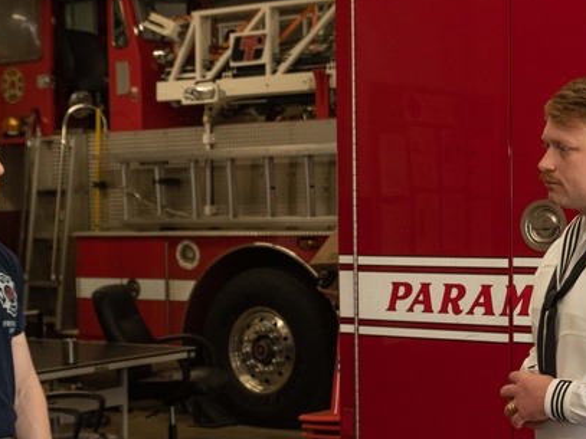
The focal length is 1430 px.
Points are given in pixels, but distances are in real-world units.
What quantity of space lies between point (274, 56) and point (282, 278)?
5.06 feet

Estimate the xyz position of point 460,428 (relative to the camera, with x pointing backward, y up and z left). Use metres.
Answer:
(-4.71, -0.69, -0.55)

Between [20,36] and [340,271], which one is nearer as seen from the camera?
[340,271]

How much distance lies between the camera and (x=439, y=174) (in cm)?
475

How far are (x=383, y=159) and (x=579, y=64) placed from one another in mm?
759

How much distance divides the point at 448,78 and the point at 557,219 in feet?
1.97

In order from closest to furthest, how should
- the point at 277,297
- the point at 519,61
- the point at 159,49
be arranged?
the point at 519,61 < the point at 277,297 < the point at 159,49

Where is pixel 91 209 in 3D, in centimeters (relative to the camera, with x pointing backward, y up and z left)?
(-1079, 7, 152)

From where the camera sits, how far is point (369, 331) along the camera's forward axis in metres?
4.92

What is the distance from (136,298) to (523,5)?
563 cm

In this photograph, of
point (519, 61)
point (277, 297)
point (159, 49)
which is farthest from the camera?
point (159, 49)

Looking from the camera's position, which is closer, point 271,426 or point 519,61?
point 519,61

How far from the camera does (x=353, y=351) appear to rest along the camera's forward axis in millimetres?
4959

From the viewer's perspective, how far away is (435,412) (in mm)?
4770

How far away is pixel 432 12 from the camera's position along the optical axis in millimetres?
4740

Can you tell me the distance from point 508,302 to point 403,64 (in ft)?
2.88

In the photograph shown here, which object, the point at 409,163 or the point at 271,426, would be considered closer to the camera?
the point at 409,163

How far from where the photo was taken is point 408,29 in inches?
189

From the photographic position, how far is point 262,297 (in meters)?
9.10

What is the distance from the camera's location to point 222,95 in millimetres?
9817

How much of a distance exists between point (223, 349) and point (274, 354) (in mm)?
373

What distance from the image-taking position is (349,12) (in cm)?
493

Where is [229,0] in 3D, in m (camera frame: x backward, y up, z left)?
(-12.55, 1.90, 0.55)
